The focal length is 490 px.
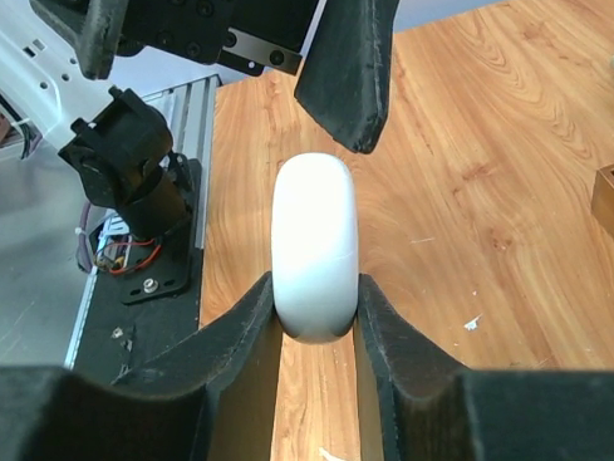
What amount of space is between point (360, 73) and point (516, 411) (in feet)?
0.388

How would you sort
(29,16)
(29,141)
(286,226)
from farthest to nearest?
(29,141)
(29,16)
(286,226)

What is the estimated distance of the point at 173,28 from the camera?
6.73 inches

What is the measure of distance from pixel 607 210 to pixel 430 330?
0.558 ft

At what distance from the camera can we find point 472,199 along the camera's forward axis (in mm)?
444

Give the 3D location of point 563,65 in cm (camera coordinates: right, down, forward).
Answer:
(29.3, -18.8, 53.3)

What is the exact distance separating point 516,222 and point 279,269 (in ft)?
1.170

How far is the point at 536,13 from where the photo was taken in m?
0.620

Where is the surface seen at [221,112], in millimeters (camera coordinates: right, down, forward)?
(-116, -163, 678)

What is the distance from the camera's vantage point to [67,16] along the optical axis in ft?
0.495

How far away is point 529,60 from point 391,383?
59.4 centimetres

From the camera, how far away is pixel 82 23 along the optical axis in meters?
0.150

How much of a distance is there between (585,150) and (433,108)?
172 mm

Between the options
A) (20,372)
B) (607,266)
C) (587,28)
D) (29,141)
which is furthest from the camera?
(29,141)

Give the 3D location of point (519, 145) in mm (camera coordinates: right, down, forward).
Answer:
(212, -85, 472)

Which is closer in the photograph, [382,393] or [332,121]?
[382,393]

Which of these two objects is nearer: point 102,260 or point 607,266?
point 607,266

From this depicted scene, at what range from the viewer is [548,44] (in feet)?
1.858

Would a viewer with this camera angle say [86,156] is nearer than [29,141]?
Yes

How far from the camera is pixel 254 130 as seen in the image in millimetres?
625

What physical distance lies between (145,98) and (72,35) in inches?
26.20

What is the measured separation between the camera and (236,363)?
0.083m

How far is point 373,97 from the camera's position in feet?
0.426
